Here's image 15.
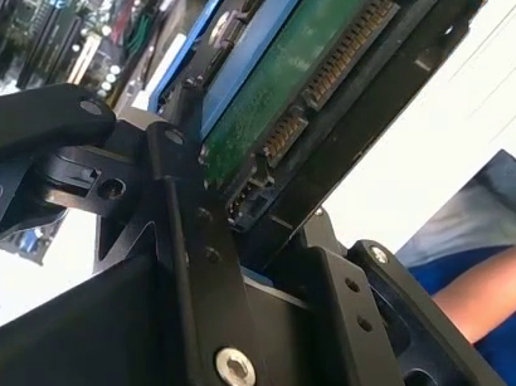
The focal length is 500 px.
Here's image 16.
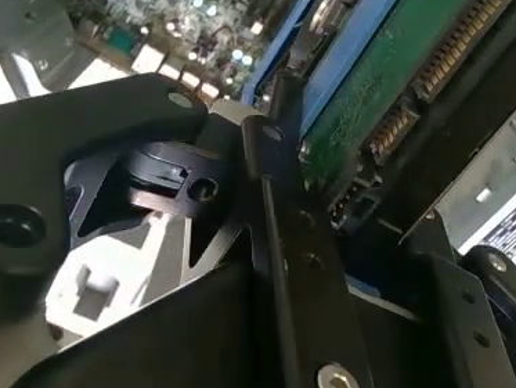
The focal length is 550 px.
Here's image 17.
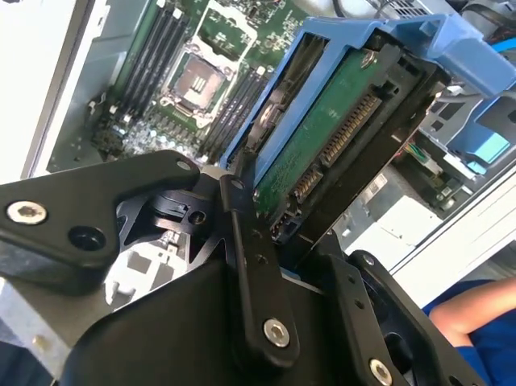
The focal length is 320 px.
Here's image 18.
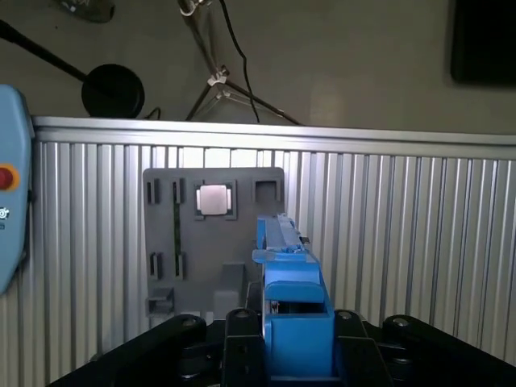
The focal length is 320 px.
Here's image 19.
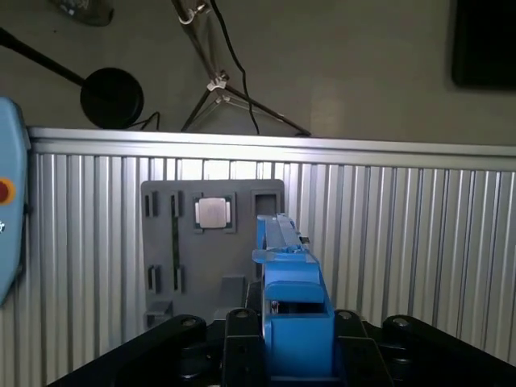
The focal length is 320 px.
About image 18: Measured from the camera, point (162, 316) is 48 cm away.
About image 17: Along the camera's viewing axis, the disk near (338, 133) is 10 cm out.
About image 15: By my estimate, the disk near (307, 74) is 10 cm from the camera.
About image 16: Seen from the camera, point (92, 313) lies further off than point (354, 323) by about 59 cm.
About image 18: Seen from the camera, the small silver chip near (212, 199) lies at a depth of 45 cm.
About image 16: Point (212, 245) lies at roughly 11 cm from the camera.
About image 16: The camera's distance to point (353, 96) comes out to 12 cm.
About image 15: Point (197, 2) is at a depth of 35 cm.
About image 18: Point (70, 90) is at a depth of 126 cm.
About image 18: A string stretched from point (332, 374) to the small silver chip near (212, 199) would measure 37 cm.
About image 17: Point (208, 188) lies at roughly 12 cm from the camera.
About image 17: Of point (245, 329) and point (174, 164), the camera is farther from point (174, 164).
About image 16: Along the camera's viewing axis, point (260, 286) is 8 cm out.
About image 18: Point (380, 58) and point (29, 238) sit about 130 cm from each other.
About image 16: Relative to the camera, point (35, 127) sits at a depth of 9 cm.
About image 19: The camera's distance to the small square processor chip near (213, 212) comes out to 45 cm.
